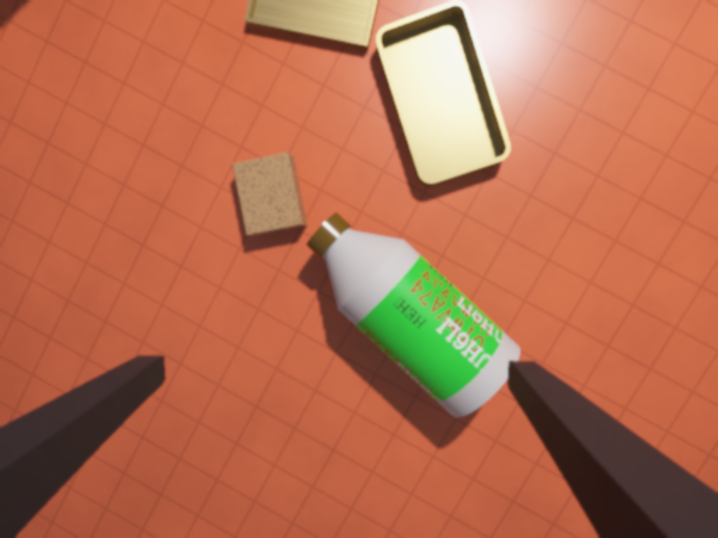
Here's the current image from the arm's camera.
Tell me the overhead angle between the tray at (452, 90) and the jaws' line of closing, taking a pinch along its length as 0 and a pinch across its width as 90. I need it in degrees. 72°.
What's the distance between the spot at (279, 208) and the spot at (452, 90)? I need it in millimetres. 144 millimetres.
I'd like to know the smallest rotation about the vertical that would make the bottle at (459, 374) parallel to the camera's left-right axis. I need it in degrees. 43°.
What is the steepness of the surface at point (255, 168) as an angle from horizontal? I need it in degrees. 0°.
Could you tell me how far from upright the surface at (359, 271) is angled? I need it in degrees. 57°.
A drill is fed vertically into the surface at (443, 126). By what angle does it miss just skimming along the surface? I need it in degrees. 90°.
